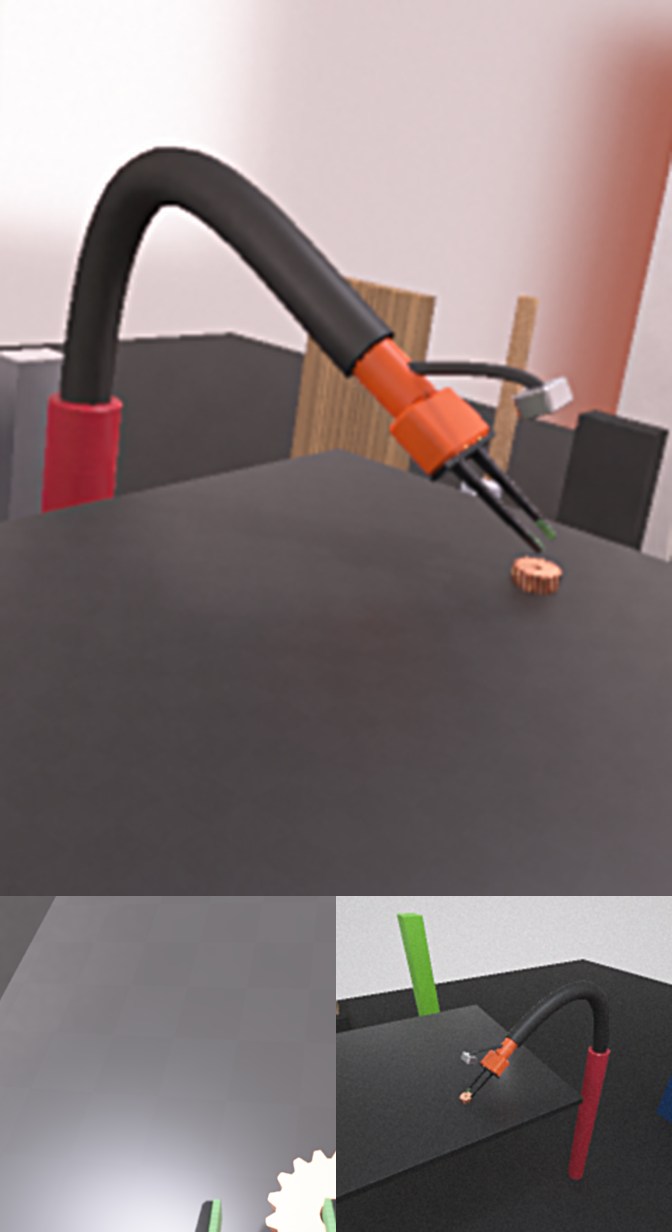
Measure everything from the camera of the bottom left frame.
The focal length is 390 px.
Input: depth of the gear at column 308, row 1204
Output: About 12.6 cm
Input: How far apart are the surface at column 53, row 995 and the surface at column 139, row 930 in real space, point to point?
Output: About 6.3 cm
Input: What is the depth value of the surface at column 106, row 1217?
Output: About 16.7 cm
